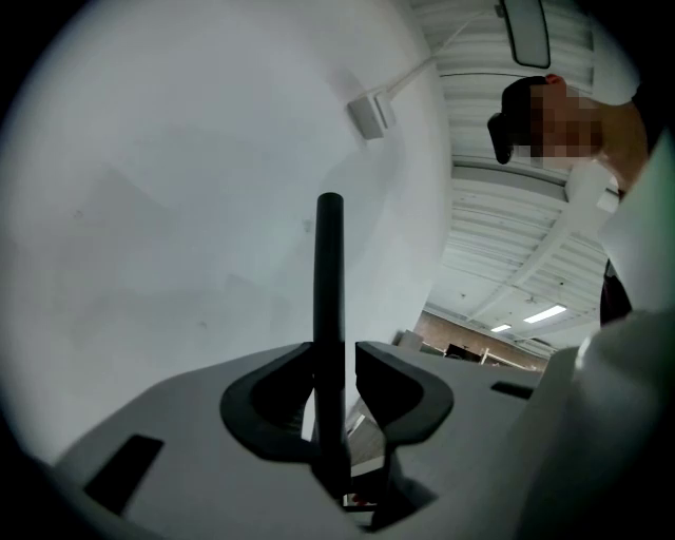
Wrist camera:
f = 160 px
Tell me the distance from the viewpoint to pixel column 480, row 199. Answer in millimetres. 1404 mm
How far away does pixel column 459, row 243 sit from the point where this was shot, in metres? 2.256 m
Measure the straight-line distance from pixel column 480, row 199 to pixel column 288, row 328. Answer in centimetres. 225.6 cm
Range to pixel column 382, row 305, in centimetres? 59.4 cm
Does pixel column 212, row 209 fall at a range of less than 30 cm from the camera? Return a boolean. true
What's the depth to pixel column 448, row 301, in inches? 180.4 in
